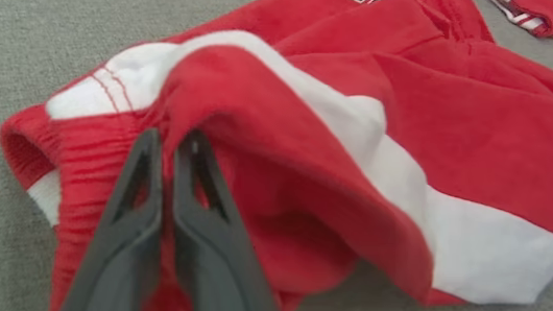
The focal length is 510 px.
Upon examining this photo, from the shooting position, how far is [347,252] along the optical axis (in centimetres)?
14.7

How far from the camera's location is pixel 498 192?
0.21 meters

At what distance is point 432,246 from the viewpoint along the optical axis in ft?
0.62

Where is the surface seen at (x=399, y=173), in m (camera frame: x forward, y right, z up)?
(0.162, 0.035, -0.005)

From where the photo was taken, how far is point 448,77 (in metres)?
0.21

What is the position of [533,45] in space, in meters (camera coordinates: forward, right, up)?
(0.394, 0.179, 0.079)

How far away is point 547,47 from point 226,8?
250 mm

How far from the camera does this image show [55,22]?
215 millimetres

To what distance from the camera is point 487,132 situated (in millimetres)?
217

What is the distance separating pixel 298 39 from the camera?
209 mm

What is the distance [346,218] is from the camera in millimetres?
129

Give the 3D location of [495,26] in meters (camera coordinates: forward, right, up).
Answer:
(0.395, 0.154, 0.094)

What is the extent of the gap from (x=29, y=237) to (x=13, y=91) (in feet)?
0.22

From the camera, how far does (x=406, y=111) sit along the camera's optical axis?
0.21 m
